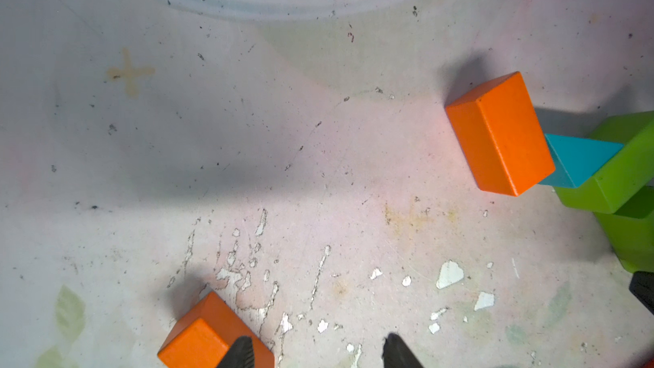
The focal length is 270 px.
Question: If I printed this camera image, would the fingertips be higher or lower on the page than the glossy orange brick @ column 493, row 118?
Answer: Lower

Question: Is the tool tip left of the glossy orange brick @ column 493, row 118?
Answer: Yes

